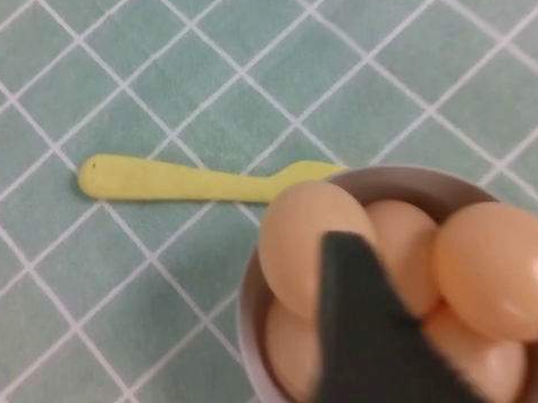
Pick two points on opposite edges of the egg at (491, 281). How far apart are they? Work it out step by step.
Actual span ≈ 4.7 cm
Endpoints: (482, 333), (505, 203)
Apparent span = √((505 - 482)² + (333 - 203)²) = 132 px
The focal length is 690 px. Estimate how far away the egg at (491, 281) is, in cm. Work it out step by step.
Distance = focal length · actual span / apparent span = 690 · 4.7 / 132 = 24.6 cm
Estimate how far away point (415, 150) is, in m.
0.33
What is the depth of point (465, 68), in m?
0.33
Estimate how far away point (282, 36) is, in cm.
36.1
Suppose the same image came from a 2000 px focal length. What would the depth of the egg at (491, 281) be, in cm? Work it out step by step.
Distance = focal length · actual span / apparent span = 2000 · 4.7 / 132 = 71.2 cm
